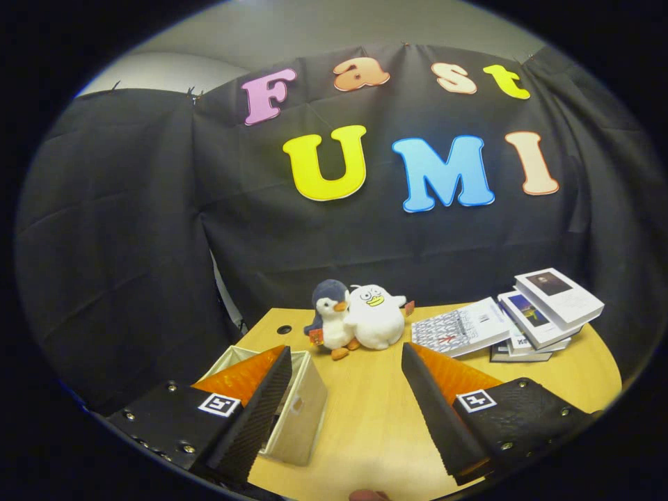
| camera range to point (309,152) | 791 mm |
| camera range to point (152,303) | 669 mm |
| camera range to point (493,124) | 566 mm |
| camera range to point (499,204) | 651 mm |
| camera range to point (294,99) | 744 mm |
